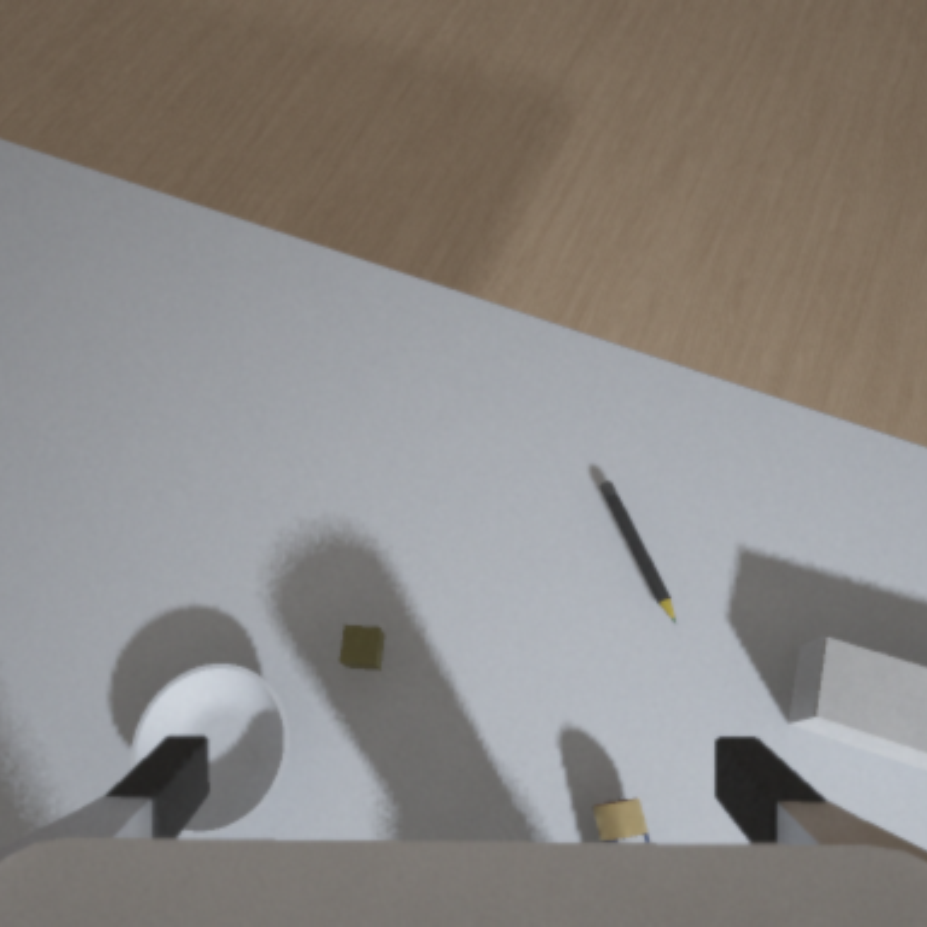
Input: What is the pen at 638,549's position relative to the fingertips, in the tool frame? Round it.
Output: 12cm to the right, 1cm up and 31cm forward from the fingertips.
Input: Under 30cm from my fingertips to the spot at pixel 331,442?
Output: No.
Input: Along the approach direction, how far is the cube at 363,648 past the fingertips? Round it.
Output: Around 28cm to go.
